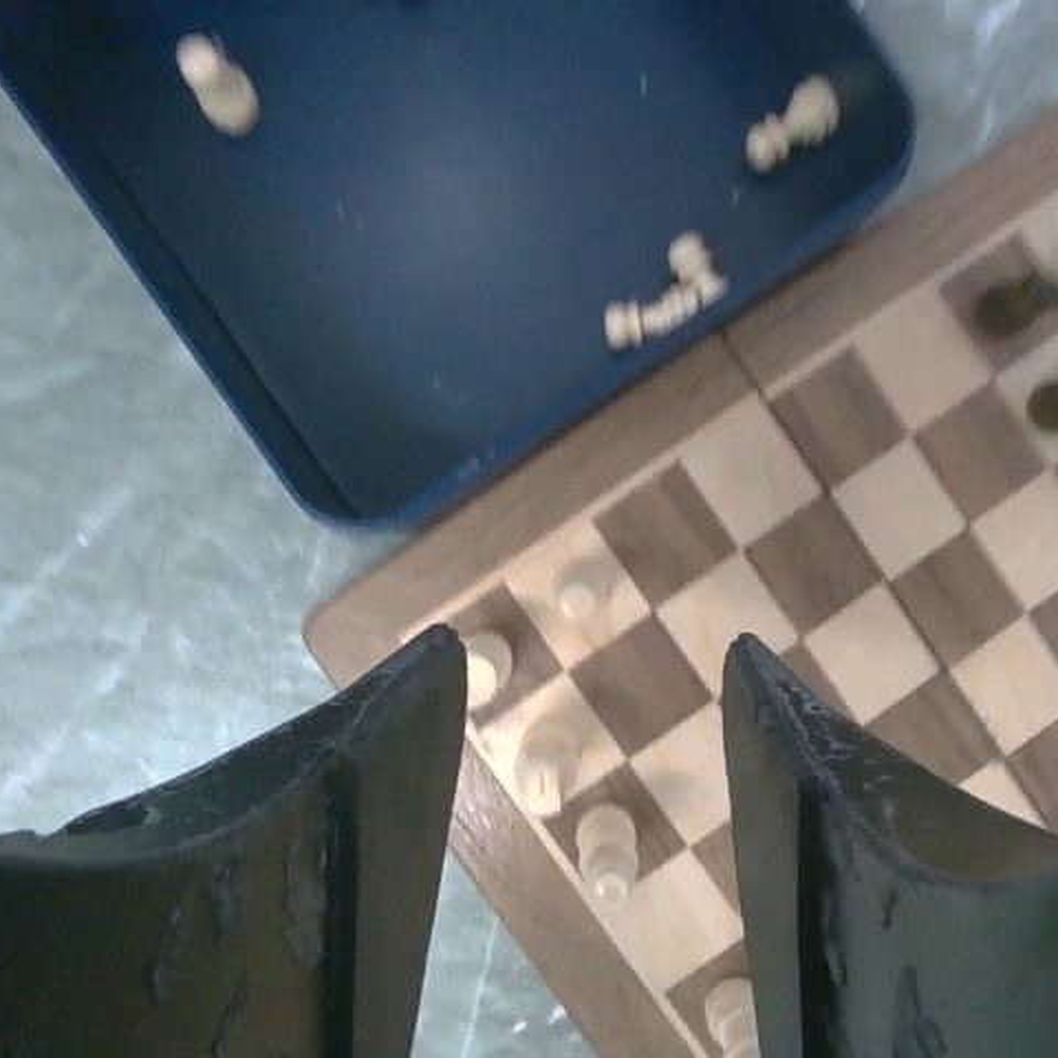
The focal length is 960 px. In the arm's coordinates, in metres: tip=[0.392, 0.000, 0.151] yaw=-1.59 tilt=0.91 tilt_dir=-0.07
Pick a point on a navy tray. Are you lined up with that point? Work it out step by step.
Navy tray: pixel (384, 252)
Going straight down, the gripper lands at: (584, 612)
Error right in the picture ≈ -0.060 m
Error up in the picture ≈ 0.104 m
Picture right, in the arm's axes = (cos(yaw), sin(yaw)) = (cos(-1.59), sin(-1.59)) = (-0.019, -1.000)
Picture up, in the arm's axes = (-sin(yaw), cos(yaw)) = (1.000, -0.019)
Move = error right * picture right + error up * picture up = -0.060 * (-0.019, -1.000) + 0.104 * (1.000, -0.019) = (0.105, 0.058) m
Goal = tip + move = (0.392, 0.000) + (0.105, 0.058) = (0.497, 0.058) m
Length of the move = sqrt(0.105^2 + 0.058^2) = 0.120 m
Lined up (within 0.02 m)? 0.120 >= 0.02, so no
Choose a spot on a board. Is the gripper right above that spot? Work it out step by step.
Board: pixel (812, 497)
Going straight down, the gripper lands at: (584, 612)
Error right in the picture ≈ 0.064 m
Error up in the picture ≈ 0.031 m
Picture right, in the arm's axes = (cos(yaw), sin(yaw)) = (cos(-1.59), sin(-1.59)) = (-0.019, -1.000)
Picture up, in the arm's axes = (-sin(yaw), cos(yaw)) = (1.000, -0.019)
Move = error right * picture right + error up * picture up = 0.064 * (-0.019, -1.000) + 0.031 * (1.000, -0.019) = (0.030, -0.065) m
Goal = tip + move = (0.392, 0.000) + (0.030, -0.065) = (0.422, -0.065) m
Length of the move = sqrt(0.030^2 + (-0.065)^2) = 0.072 m
Lined up (within 0.02 m)? 0.072 >= 0.02, so no
